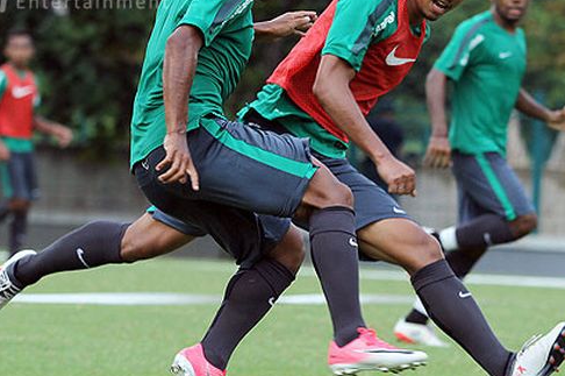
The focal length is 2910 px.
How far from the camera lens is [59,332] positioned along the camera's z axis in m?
15.9

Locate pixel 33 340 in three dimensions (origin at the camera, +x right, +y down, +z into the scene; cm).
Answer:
(-130, 79, 1518)

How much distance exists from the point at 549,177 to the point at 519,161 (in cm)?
163

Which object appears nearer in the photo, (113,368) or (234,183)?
(234,183)

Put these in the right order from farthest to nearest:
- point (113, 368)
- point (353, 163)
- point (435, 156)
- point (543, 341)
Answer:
point (353, 163)
point (435, 156)
point (113, 368)
point (543, 341)

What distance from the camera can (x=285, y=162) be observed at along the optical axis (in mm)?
10181

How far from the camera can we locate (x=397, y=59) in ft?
37.5

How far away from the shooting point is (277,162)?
10158 millimetres

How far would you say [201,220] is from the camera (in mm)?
10734

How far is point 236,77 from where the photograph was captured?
422 inches

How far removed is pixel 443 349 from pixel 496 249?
20.1 metres

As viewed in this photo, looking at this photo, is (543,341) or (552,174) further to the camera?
(552,174)

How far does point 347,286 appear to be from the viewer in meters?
10.0

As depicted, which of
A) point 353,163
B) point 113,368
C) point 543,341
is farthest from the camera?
point 353,163

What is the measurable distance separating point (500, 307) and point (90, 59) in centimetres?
1947

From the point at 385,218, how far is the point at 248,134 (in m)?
0.64

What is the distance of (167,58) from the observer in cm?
979

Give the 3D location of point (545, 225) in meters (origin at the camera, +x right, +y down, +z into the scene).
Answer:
(3.58, 0.51, 39.58)

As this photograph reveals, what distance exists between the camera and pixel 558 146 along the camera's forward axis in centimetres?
4225

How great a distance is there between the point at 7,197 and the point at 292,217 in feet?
54.9

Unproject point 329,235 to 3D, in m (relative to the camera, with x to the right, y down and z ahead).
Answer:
(0.16, 0.16, 10.07)

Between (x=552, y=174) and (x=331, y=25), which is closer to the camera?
(x=331, y=25)

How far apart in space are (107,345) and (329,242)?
5180mm
